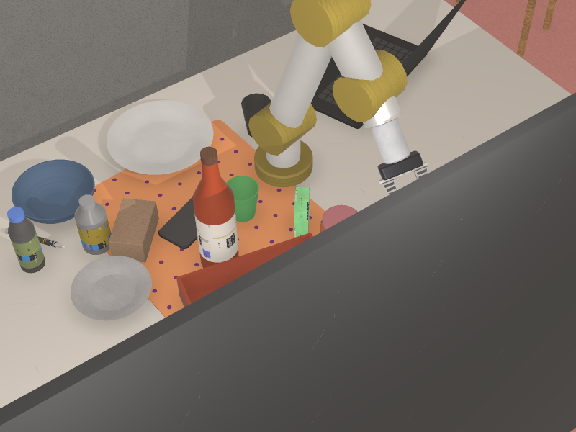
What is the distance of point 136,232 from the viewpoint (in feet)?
6.00

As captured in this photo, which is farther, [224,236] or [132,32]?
[132,32]

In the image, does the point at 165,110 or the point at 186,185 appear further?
the point at 165,110

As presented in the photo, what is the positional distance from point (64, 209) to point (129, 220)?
0.18m

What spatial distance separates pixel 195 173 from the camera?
2006 millimetres

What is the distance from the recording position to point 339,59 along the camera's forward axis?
1.65 m

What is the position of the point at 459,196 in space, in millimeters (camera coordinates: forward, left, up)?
(1327, -244, 27)

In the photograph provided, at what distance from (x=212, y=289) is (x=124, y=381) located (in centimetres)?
68.1

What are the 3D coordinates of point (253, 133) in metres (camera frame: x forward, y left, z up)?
(1.917, 0.070, 0.170)

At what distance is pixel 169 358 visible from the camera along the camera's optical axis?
1148 mm

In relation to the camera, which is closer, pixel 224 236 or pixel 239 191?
pixel 224 236

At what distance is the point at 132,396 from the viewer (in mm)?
1153

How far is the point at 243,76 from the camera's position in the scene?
221.7 cm

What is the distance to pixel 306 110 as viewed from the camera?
72.34 inches

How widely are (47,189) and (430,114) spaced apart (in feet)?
2.85

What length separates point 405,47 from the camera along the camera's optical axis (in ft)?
7.42

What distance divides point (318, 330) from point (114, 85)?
3.646 feet
